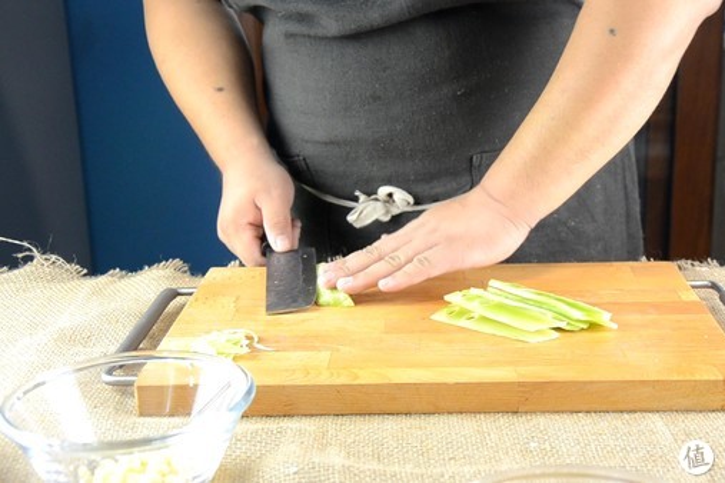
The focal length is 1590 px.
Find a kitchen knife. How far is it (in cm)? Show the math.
Location: (289, 280)
Edge pixels: (282, 312), (298, 249)
Apparent size = sqrt((298 - 282)**2 + (312 - 249)**2) = 65 px
True size ~ 5.5 cm
Depth = focal length * true size / apparent size = 1590 * 5.5 / 65 = 134.5 cm
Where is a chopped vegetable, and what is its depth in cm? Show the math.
Location: (519, 312)
Edge pixels: (433, 313), (615, 323)
Apparent size = sqrt((615 - 433)**2 + (323 - 313)**2) = 182 px
True size ~ 14.3 cm
Depth = focal length * true size / apparent size = 1590 * 14.3 / 182 = 124.9 cm
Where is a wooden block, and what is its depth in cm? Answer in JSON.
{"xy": [471, 360], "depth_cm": 118.9}
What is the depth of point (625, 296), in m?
1.318
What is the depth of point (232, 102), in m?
1.510
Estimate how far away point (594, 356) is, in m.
1.193
